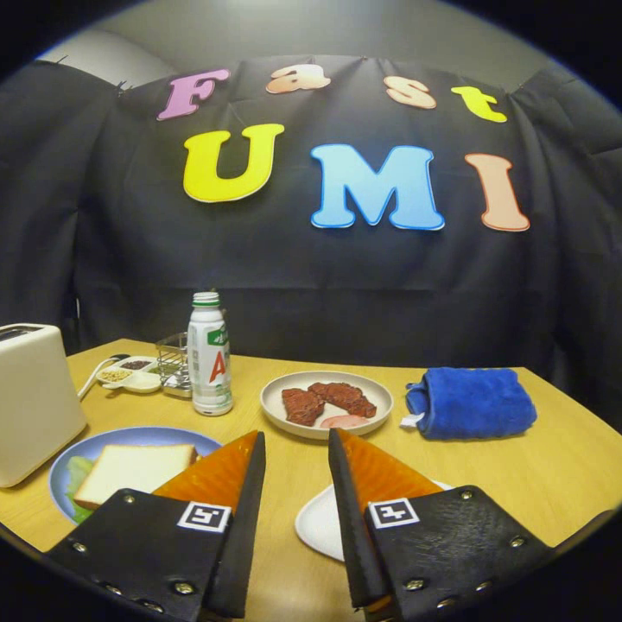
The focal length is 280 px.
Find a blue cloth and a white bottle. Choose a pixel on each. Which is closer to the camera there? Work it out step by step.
Blue cloth: at (475, 400), depth ≈ 33.2 cm
White bottle: at (206, 339), depth ≈ 39.0 cm
Depths: 33.2 < 39.0
Answer: blue cloth
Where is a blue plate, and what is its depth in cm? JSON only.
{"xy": [87, 447], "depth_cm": 22.2}
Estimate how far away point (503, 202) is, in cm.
59.6
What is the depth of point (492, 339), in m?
0.68
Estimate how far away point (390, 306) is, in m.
0.72
